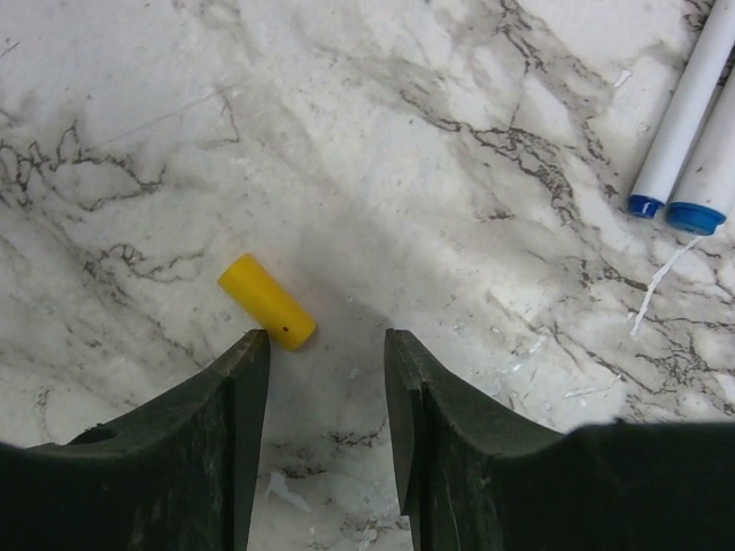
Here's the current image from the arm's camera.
> Estimate depth: the spot at pixel <25, 162>. [inches] No need to be exact.
Approx. 6 inches.
> Please compute the straight-line distance between the spot at pixel <533, 233> and the spot at pixel <68, 60>. [inches] No need to be exact.
Approx. 6 inches.
> How much is the distance from the spot at pixel <16, 386> to the spot at pixel <123, 33> (inches)? No need to be exact.
Approx. 4 inches.
> I want to know how far the spot at pixel <68, 60> is from the camera. [inches] No need to be exact.
Approx. 6 inches.
